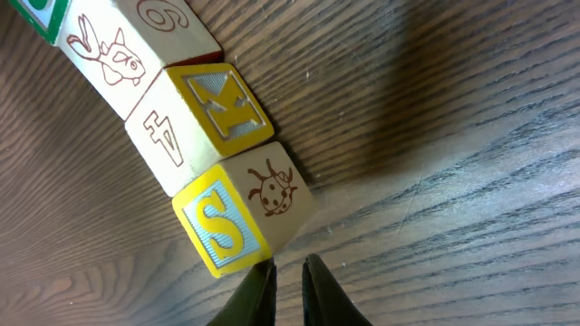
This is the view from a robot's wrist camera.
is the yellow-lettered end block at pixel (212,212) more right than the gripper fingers no
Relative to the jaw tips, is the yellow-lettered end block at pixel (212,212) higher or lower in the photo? higher
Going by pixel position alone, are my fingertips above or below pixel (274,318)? above
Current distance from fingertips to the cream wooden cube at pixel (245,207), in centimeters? 2.6
